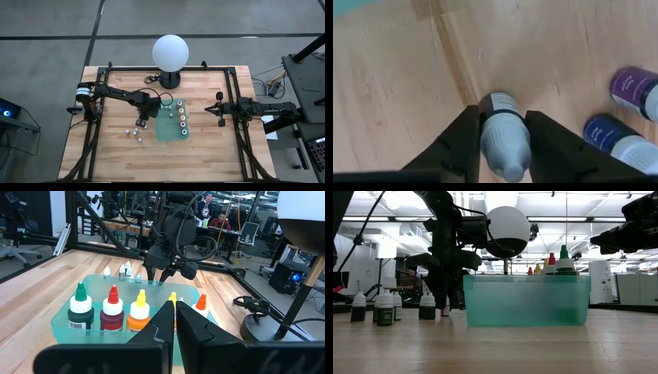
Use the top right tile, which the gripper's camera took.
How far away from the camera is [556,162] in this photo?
0.076 metres

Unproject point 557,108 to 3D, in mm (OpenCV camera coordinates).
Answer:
(29, 8, 126)

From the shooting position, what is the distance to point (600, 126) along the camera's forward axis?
12.2 cm

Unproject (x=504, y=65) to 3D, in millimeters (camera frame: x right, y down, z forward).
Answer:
(4, -12, 116)

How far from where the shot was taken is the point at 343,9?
0.099 m

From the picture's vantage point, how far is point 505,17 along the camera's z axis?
4.34 inches

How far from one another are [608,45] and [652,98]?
31mm

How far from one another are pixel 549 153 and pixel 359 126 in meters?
0.084

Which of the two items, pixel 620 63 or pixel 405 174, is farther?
pixel 620 63

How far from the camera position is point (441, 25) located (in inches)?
4.22

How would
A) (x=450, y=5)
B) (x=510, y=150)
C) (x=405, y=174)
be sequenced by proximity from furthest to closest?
(x=450, y=5)
(x=510, y=150)
(x=405, y=174)

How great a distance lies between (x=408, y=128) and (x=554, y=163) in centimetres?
6.9

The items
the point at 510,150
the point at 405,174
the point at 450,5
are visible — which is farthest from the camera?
the point at 450,5

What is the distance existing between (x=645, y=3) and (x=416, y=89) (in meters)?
0.108

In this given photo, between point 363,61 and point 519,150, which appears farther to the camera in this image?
point 363,61

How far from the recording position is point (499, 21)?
11.0 centimetres

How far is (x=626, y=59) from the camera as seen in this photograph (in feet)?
0.407

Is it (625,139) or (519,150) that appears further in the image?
(625,139)

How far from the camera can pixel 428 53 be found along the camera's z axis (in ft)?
0.360

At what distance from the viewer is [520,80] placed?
0.392 feet

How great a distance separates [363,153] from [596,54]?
0.115m

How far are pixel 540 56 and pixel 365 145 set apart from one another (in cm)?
8.8

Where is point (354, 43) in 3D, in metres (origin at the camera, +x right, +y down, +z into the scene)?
(-0.058, -0.020, 0.104)
